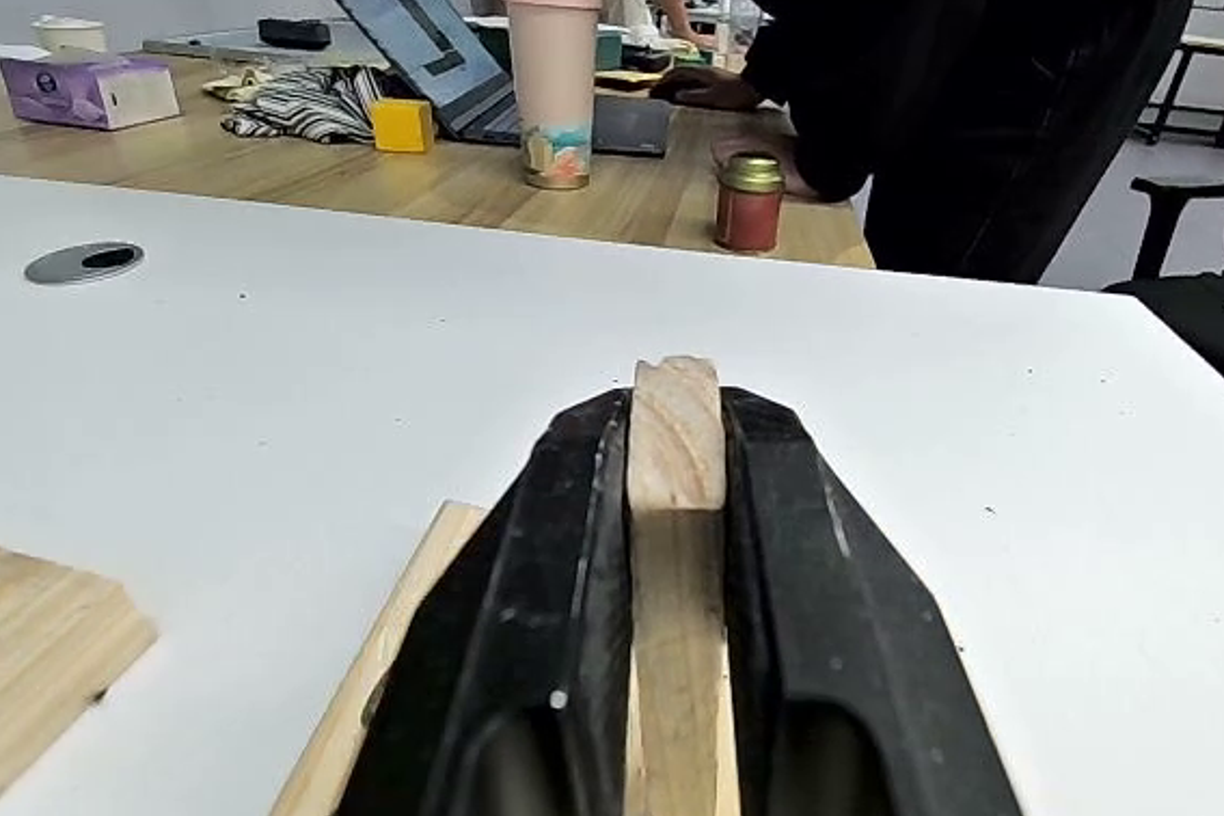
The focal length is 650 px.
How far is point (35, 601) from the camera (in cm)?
17.4
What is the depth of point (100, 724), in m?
0.168
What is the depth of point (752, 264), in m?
0.439
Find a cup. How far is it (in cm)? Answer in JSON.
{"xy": [553, 1], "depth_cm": 54.8}
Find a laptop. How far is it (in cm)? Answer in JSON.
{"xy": [486, 119], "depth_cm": 78.9}
